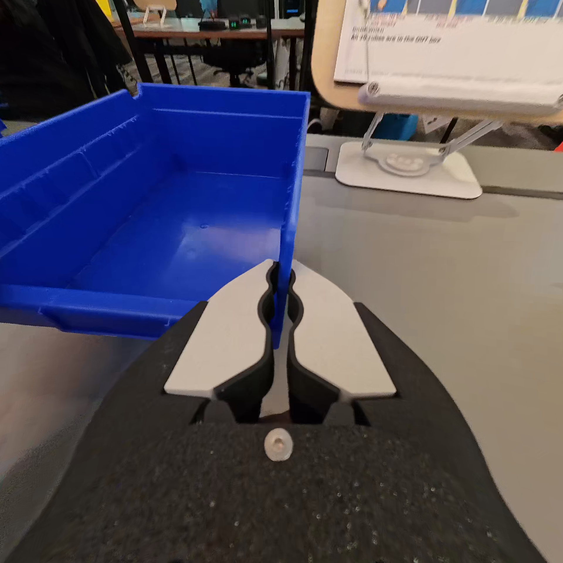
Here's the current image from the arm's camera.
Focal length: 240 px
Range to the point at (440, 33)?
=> Approximately 25.2 cm
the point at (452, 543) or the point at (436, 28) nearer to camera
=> The point at (452, 543)
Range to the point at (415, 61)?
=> Approximately 26.2 cm
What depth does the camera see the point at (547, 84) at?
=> Approximately 24.9 cm
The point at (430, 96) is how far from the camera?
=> Approximately 25.8 cm
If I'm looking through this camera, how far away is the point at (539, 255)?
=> Approximately 28.8 cm
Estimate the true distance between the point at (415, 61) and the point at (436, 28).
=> Approximately 3.2 cm
